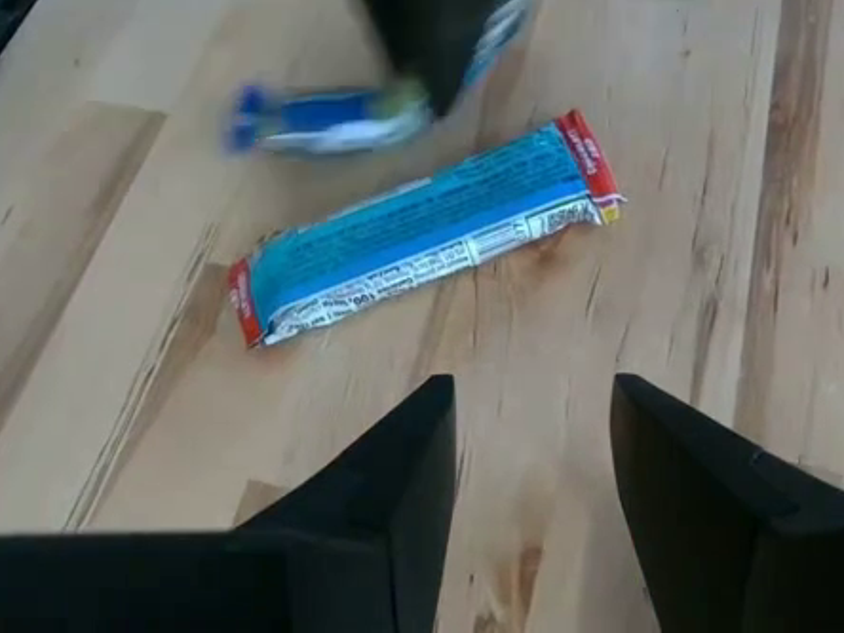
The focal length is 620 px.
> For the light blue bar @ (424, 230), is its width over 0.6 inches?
Yes.
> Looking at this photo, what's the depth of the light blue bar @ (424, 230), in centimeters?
Approximately 18.6 centimeters.
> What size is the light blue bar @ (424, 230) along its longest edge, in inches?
Approximately 4.9 inches.
